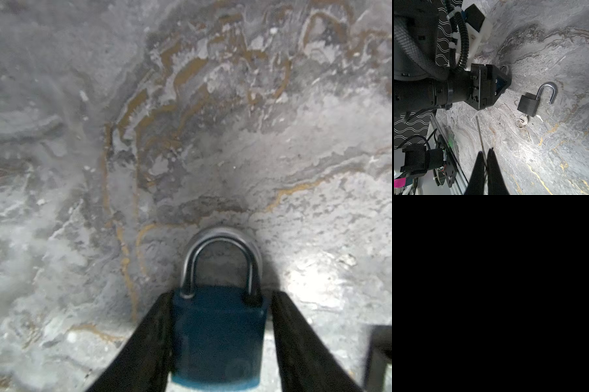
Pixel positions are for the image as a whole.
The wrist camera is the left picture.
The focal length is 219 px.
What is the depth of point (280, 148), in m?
0.085
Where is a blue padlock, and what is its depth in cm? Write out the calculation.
Location: (218, 332)
Endpoints: (172, 308), (268, 309)
Size in pixels = sqrt((268 - 172)^2 + (309 - 308)^2) = 96 px
Actual size ≈ 3.6 cm
Distance from the camera = focal length * actual size / size in pixels = 219 * 3.6 / 96 = 8.2 cm
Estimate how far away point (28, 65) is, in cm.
8.2
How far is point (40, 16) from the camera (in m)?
0.079
